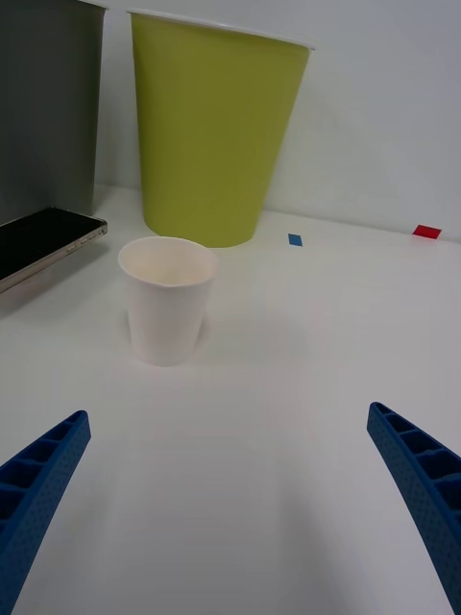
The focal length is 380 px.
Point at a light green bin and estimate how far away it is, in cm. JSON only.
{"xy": [211, 135], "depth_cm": 39.3}
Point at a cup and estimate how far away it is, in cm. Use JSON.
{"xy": [167, 299], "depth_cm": 25.1}
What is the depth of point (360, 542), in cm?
21.1
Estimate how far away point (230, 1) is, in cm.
46.8
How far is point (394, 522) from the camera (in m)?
0.223
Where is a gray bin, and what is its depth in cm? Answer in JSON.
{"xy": [48, 107], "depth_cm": 36.5}
